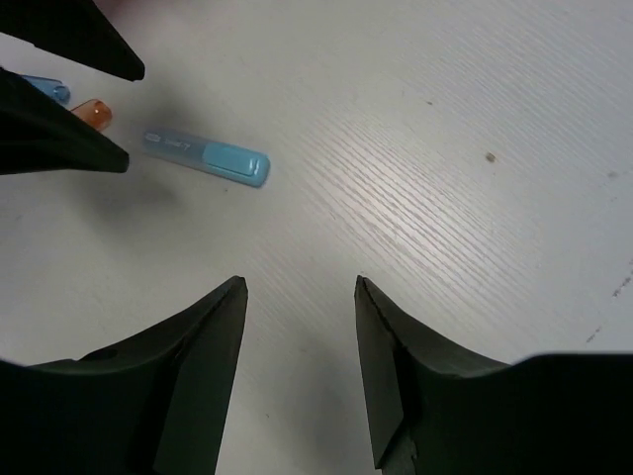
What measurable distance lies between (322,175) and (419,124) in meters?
0.07

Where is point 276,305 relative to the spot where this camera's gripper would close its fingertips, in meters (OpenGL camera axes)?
(-0.022, -0.027, -0.126)

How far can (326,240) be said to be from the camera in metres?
0.27

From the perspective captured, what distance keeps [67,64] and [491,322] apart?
15.40 inches

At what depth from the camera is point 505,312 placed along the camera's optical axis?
24.6cm

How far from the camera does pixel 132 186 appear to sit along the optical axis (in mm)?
305

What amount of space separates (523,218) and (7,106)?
278 millimetres

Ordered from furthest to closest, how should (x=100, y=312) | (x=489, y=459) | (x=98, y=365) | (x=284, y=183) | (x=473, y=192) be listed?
1. (x=100, y=312)
2. (x=284, y=183)
3. (x=473, y=192)
4. (x=98, y=365)
5. (x=489, y=459)

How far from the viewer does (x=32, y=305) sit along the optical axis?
314 mm

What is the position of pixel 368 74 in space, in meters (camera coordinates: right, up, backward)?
(0.037, 0.120, -0.276)

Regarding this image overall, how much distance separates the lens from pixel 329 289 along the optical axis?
10.57 inches

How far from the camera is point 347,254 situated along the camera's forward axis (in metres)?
0.27

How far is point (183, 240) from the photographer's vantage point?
293 mm

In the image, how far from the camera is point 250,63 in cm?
29.4

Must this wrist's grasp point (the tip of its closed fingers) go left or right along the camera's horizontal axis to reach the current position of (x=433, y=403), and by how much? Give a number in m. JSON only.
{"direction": "right", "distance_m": 0.023}

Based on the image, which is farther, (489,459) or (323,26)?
(323,26)

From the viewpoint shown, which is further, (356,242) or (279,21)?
(279,21)

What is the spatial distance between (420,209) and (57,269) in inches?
11.38

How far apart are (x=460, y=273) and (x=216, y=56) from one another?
0.799 feet

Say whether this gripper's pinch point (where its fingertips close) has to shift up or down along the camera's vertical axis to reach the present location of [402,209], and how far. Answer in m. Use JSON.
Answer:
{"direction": "up", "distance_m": 0.040}

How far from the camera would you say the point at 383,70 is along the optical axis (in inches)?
10.78

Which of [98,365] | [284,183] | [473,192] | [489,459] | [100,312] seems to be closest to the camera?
[489,459]

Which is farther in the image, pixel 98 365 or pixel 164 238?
pixel 164 238

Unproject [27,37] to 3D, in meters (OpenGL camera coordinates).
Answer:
(-0.156, 0.111, -0.206)

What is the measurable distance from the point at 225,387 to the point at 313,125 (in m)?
0.21

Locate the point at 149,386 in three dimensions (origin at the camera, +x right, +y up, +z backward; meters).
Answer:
(-0.028, -0.024, -0.064)

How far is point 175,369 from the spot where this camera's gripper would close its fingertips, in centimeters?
7.7
